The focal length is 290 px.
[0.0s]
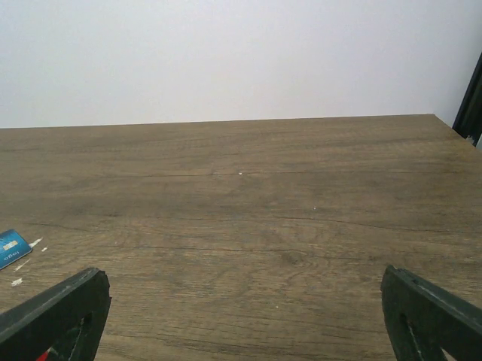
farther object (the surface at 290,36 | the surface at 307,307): surface at 290,36
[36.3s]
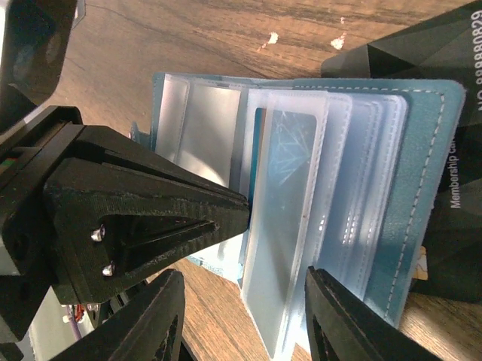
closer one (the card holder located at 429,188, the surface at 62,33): card holder located at 429,188
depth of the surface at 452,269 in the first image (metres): 0.228
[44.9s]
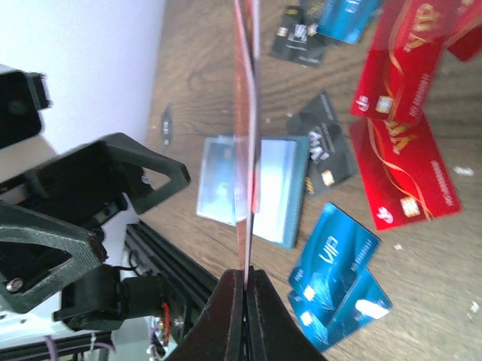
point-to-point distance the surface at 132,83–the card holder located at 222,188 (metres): 0.515
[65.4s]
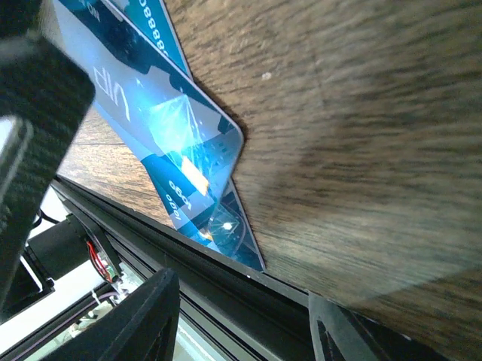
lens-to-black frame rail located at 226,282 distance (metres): 0.151
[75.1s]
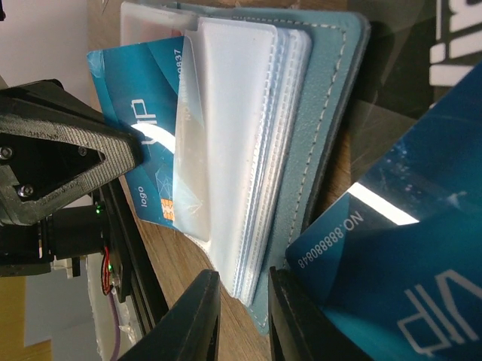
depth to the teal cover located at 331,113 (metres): 0.070
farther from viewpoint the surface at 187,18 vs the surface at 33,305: surface at 33,305
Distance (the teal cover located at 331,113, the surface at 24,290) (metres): 4.332
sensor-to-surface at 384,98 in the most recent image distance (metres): 0.065
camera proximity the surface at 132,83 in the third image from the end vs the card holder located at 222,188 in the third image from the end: card holder located at 222,188 in the third image from the end
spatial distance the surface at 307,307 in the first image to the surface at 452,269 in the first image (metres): 0.122
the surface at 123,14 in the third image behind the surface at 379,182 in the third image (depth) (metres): 0.485
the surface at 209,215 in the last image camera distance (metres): 0.117
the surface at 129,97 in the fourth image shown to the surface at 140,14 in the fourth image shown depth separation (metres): 0.025
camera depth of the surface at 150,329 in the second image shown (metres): 0.067
